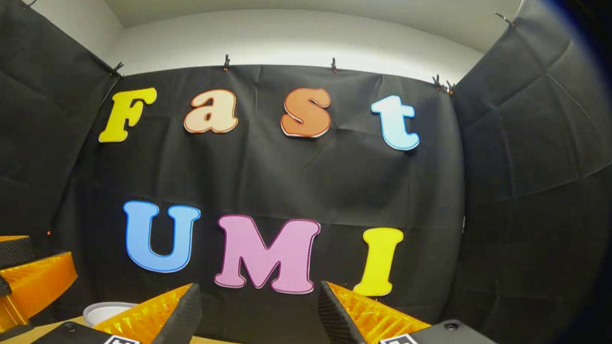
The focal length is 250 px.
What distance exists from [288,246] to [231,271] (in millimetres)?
274

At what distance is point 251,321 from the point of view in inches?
33.90

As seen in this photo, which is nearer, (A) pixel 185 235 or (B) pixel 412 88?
(A) pixel 185 235

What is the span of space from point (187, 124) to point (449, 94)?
1.649 meters

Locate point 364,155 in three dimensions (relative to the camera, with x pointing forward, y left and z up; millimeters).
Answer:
(1127, -280, 90)

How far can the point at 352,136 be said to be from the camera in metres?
1.152

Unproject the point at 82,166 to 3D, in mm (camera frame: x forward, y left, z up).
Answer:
(960, 1302, 58)

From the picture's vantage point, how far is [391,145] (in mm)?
1167

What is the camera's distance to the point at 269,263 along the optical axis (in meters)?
0.932

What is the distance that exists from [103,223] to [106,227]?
3.2 centimetres

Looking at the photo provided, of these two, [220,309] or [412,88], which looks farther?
[412,88]

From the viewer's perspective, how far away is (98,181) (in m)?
0.957

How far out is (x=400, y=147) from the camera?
1.168 m

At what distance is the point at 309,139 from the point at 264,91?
391 mm

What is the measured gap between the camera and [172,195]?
0.987 metres

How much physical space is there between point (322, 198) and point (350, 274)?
408 millimetres

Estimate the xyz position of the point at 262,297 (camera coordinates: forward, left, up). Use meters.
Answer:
(0.898, 0.163, -0.619)

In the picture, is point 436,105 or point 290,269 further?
point 436,105

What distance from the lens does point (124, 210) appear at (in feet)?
3.063

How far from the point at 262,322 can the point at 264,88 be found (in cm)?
132.1

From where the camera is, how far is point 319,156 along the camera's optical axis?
110.6cm
